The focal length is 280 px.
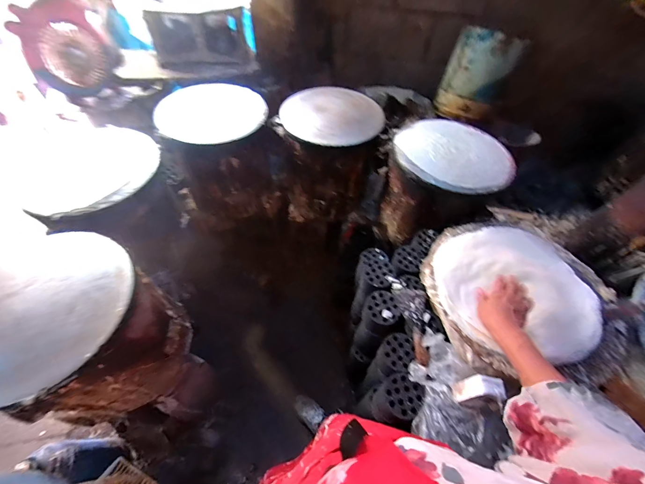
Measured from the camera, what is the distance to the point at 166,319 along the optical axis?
2.581ft

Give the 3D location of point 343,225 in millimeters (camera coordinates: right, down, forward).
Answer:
(105, -81, 1423)

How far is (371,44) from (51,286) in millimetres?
1533

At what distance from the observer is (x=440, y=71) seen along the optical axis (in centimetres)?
134.9

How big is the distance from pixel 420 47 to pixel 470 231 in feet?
3.268

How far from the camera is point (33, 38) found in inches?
33.63

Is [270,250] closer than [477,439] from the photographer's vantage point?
No

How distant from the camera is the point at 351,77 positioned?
1.473 meters

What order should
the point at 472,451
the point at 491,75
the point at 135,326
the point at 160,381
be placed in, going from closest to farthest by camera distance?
the point at 472,451, the point at 135,326, the point at 160,381, the point at 491,75

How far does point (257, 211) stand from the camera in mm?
1261

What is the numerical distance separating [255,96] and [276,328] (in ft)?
3.528

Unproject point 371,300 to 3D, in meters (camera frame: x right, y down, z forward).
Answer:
(0.141, 0.167, 0.803)

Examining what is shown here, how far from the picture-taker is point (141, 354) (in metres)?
0.691

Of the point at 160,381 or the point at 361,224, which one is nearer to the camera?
the point at 160,381

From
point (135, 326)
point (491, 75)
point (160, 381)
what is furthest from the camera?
point (491, 75)

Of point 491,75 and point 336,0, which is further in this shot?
point 336,0

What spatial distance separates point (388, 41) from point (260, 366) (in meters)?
1.666

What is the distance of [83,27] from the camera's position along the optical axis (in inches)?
36.16

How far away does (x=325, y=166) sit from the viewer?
3.450 ft

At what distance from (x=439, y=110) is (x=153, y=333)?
55.18 inches

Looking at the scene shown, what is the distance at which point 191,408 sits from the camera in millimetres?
1161

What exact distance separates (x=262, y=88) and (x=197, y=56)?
0.288 metres

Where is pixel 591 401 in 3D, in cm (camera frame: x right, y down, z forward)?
(35.3, 21.0, 37.1)
